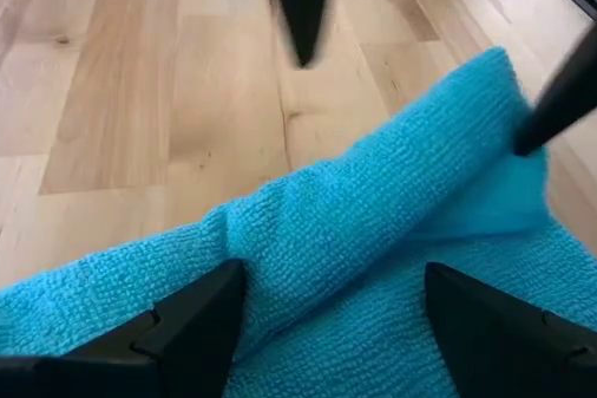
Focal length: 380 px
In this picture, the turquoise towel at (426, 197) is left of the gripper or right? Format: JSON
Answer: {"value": "right"}
